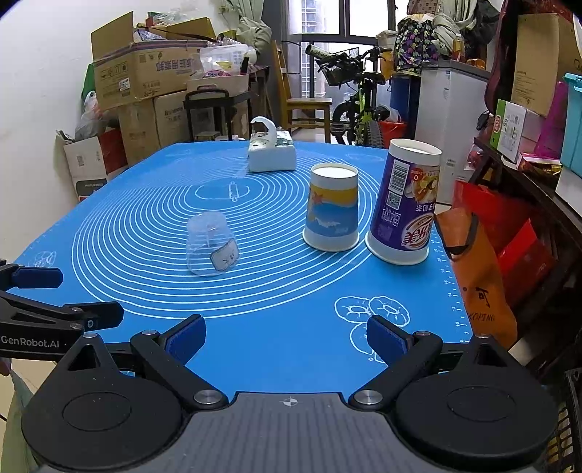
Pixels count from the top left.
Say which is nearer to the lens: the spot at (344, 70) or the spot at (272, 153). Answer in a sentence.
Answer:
The spot at (272, 153) is in front.
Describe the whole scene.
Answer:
A table with a blue covering patterned with white curved lines holds a few cups and containers, with black gripper parts in the foreground. Around it is a cluttered room with stacked cardboard boxes, bags, a wooden chair and a bicycle near a window.
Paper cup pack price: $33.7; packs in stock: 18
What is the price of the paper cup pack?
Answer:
$33.7
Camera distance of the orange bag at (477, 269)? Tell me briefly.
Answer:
About 57.7 centimetres from the camera.
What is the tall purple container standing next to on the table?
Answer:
It is standing next to a shorter blue and yellow cup.
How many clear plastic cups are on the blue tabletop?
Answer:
One
